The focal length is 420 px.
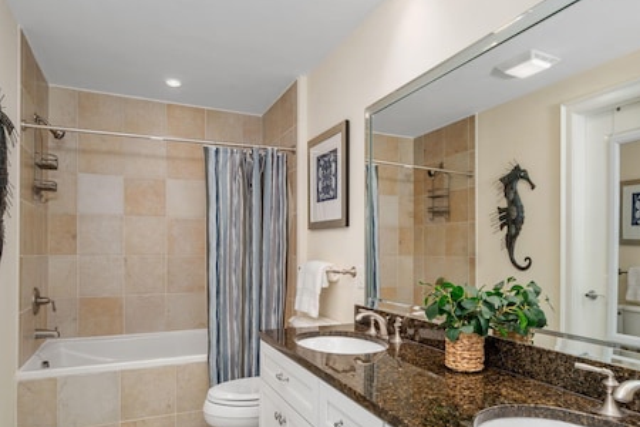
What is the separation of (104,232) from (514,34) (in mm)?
3073

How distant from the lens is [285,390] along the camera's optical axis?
5.51 ft

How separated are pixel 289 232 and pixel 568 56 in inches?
84.0

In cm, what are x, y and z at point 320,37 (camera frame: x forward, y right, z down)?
(246, 0, -98)

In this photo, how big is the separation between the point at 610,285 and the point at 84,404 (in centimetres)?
263

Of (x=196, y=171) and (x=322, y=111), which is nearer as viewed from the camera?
(x=322, y=111)

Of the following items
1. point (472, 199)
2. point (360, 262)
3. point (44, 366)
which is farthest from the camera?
point (44, 366)

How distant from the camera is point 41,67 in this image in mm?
2900

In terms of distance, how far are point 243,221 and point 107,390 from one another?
4.32 feet

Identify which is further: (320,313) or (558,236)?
(320,313)

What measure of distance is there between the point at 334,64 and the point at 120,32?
3.96 ft

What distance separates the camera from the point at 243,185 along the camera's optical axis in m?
2.90

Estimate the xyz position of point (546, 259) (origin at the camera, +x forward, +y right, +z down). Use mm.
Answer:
(1269, 687, 143)

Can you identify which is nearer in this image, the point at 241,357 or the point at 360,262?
the point at 360,262

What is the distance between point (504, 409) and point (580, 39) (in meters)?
1.03

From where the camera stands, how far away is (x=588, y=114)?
1.19 m

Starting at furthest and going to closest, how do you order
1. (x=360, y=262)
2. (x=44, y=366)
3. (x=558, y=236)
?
(x=44, y=366), (x=360, y=262), (x=558, y=236)

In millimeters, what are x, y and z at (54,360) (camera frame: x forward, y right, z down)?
(2871, -1861, 1038)

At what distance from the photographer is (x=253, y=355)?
9.09 ft

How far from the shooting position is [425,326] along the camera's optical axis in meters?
1.74

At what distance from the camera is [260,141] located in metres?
3.83

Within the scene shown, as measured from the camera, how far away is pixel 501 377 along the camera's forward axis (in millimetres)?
1255

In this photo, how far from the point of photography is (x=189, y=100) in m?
3.50
